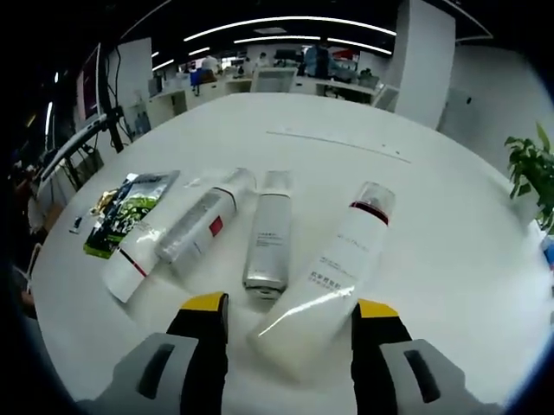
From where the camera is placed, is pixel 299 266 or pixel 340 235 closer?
pixel 340 235

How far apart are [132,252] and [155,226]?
33 millimetres

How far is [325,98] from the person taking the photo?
0.72m

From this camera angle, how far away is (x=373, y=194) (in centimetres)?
14.9

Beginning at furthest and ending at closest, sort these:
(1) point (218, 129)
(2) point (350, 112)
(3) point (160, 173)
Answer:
(2) point (350, 112) > (1) point (218, 129) > (3) point (160, 173)

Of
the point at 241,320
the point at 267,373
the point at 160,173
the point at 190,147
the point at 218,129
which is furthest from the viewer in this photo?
the point at 218,129

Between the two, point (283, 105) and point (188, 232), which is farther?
point (283, 105)

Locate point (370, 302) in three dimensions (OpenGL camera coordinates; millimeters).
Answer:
(50, -52, -94)

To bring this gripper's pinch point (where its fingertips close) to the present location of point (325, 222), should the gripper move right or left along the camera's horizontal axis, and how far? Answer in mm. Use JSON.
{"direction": "right", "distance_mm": 26}

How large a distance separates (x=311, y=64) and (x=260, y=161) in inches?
131.43

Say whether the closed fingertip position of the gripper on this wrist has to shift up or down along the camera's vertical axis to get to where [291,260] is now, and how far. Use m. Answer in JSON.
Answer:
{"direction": "up", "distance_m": 0.019}

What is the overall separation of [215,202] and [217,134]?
26.3 cm

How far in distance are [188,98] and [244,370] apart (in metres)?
3.16

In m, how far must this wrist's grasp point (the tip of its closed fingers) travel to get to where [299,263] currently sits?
0.03

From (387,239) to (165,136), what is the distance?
20.46 inches

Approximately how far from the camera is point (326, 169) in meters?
0.24

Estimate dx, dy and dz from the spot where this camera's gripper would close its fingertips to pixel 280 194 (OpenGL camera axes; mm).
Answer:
(-18, 74, -33)

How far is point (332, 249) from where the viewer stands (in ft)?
0.37

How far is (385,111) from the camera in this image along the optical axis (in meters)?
0.66

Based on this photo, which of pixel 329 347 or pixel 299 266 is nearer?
pixel 329 347

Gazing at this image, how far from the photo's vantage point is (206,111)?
50.8cm

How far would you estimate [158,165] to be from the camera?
0.26 metres

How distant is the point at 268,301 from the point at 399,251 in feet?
0.43

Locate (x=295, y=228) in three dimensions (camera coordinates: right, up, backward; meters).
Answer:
(0.007, -0.012, -0.171)

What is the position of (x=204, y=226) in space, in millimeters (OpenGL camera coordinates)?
(-67, -9, -136)

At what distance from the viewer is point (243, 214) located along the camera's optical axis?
0.18 meters

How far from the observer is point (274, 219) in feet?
0.46
